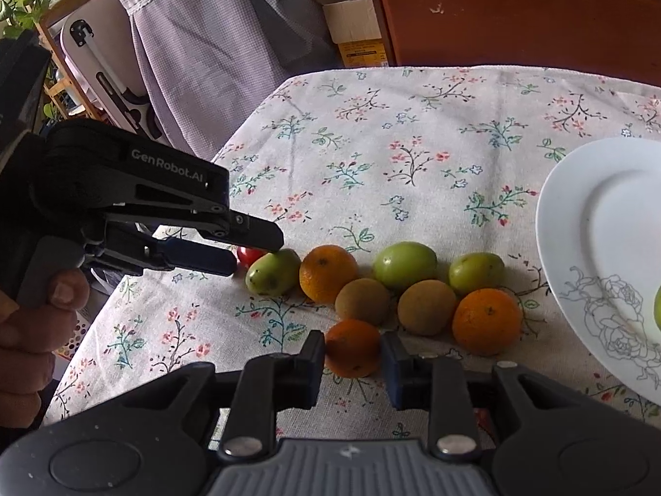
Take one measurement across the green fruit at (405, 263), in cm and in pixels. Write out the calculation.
Physical span: about 3.5 cm
Edge pixels: (375, 276), (434, 252)
Span in pixels = sqrt((434 - 375)^2 + (276 - 252)^2) = 64 px
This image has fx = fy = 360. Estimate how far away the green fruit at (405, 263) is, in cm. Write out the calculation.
Distance from the camera = focal length * physical span / span in pixels = 360 * 3.5 / 64 = 19.7 cm
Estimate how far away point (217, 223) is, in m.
0.163
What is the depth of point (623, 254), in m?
0.170
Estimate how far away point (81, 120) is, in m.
0.102
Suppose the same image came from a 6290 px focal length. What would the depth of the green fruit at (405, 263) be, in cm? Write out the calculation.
Distance from the camera = focal length * physical span / span in pixels = 6290 * 3.5 / 64 = 344.0 cm
